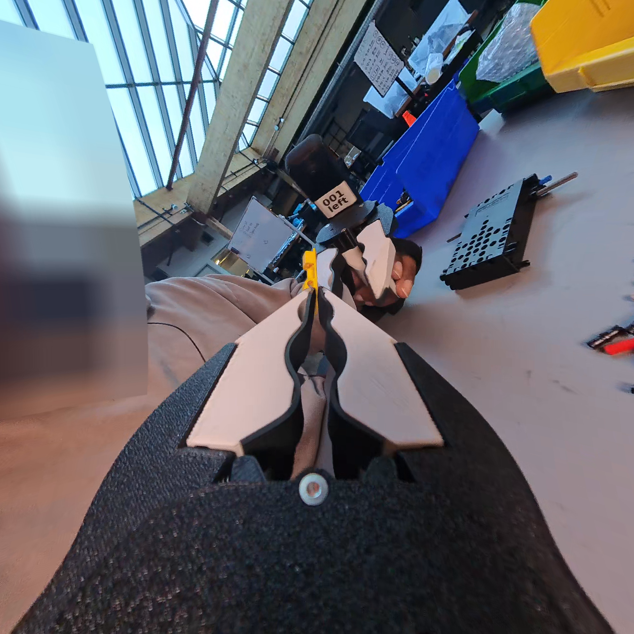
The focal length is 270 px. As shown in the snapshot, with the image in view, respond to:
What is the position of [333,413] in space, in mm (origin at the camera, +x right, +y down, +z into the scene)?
(5, 27, 74)

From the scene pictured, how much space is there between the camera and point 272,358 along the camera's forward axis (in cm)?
8.8

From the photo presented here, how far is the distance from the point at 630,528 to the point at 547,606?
0.12 metres

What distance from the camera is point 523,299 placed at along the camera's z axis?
0.21m

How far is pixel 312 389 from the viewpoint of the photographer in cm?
38.3

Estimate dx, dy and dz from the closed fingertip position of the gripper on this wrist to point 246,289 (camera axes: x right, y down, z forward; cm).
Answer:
(-13.2, -3.7, 34.3)

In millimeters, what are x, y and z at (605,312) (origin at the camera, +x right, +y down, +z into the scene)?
(167, -3, 154)

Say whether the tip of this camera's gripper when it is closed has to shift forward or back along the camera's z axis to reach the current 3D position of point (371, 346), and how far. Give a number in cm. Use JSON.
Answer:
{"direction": "back", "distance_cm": 5.9}

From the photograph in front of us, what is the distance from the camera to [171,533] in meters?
0.05

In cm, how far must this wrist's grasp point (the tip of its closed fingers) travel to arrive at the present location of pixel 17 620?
28.1

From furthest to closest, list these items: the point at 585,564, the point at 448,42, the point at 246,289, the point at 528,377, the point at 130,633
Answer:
1. the point at 448,42
2. the point at 246,289
3. the point at 528,377
4. the point at 585,564
5. the point at 130,633

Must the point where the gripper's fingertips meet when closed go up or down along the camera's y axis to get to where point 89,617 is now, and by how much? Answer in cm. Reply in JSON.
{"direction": "down", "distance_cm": 5.7}

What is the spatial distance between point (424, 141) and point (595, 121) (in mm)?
217

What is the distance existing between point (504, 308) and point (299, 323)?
19.3 cm

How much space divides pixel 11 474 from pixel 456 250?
0.44m

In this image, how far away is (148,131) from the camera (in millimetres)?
4997

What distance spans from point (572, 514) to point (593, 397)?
57mm

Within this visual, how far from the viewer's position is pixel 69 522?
20.0cm

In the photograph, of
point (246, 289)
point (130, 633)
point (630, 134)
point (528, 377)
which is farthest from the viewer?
point (246, 289)

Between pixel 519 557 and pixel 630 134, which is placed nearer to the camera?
pixel 519 557

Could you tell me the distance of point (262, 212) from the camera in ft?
10.44

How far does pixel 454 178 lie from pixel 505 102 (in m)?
0.12

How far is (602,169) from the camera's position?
218 mm

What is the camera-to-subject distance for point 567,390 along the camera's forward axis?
147mm

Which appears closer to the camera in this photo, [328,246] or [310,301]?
[310,301]

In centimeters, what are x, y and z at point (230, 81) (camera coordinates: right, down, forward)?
(-143.0, -390.8, 440.6)

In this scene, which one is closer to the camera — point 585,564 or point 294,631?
point 294,631
